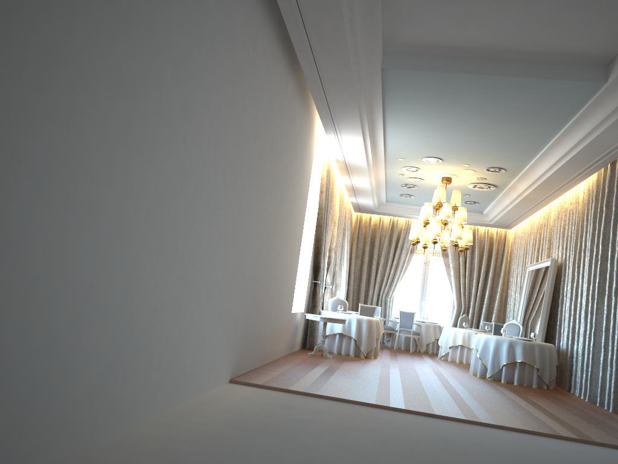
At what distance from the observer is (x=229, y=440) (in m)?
3.92

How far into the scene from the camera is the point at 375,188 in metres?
14.0

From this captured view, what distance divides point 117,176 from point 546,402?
7423 mm

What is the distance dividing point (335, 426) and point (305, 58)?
14.6 feet

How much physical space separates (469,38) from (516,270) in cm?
1046

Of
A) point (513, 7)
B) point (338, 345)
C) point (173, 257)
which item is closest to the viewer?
point (173, 257)

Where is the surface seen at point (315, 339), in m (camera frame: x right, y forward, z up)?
(0.13, 11.33, -2.27)

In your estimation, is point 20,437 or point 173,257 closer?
point 20,437

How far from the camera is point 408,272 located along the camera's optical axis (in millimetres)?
23899

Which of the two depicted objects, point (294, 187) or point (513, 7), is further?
point (294, 187)

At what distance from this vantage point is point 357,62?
686 cm

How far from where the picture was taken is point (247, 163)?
5.97 m

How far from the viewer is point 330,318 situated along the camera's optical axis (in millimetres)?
10090

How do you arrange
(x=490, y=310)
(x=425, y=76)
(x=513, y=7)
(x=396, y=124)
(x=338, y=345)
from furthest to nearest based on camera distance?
(x=490, y=310) → (x=338, y=345) → (x=396, y=124) → (x=425, y=76) → (x=513, y=7)

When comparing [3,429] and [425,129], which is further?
[425,129]

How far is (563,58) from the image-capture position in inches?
273

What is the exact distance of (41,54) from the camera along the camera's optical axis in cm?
252

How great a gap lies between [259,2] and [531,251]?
36.4 ft

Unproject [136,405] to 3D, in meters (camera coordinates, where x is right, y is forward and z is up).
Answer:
(-1.27, 3.93, -1.27)

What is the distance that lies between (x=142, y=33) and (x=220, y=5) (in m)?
1.44

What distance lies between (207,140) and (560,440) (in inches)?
186

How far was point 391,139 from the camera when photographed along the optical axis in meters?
10.4

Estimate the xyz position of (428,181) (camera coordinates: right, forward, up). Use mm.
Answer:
(2958, 13281, 1251)
